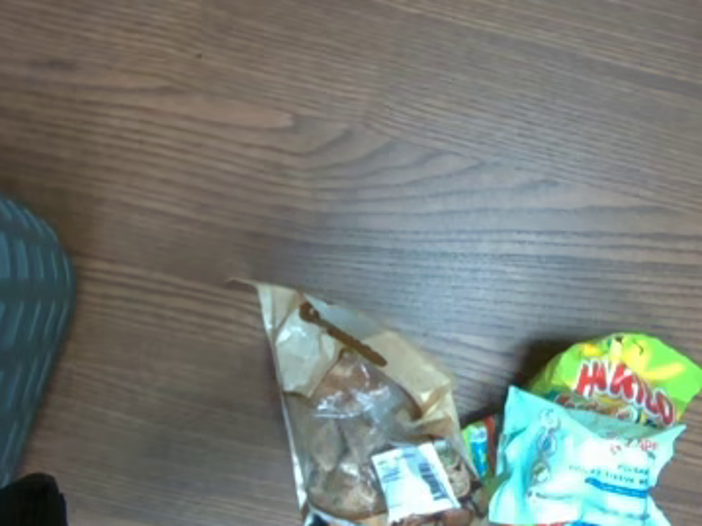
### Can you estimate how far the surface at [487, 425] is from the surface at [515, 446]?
3.8 centimetres

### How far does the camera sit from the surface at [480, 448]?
39.9 centimetres

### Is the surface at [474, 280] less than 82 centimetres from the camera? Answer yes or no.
yes

